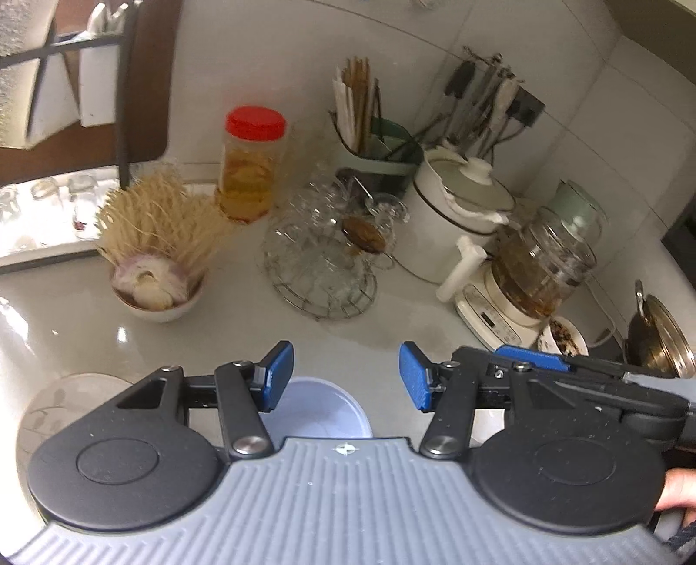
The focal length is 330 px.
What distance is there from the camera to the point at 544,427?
2.30 inches

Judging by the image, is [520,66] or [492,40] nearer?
[492,40]

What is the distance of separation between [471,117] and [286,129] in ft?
1.163

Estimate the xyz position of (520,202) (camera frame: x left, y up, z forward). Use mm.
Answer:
(-569, 234, 949)

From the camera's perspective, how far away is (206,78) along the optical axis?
1.266 feet

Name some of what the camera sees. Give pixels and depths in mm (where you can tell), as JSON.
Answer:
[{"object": "pale blue bowl", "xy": [322, 409], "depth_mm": 324}, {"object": "white patterned plate", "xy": [73, 399]}, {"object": "red-lidded jar", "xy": [250, 165], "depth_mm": 453}]

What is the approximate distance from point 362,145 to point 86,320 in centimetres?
47.2

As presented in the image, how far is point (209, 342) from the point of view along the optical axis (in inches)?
13.84

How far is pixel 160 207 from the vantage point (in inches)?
12.19

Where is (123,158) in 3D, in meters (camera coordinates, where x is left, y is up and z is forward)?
(0.253, 0.130, 0.286)

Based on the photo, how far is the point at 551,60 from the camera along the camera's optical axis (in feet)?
1.931

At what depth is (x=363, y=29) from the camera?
421 millimetres

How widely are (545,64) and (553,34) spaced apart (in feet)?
0.309

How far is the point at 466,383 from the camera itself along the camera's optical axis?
0.299 feet

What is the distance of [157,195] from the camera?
0.309m

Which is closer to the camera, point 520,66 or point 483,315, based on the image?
point 483,315

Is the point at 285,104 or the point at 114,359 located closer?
the point at 114,359

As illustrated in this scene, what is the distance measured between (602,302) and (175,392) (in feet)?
3.689
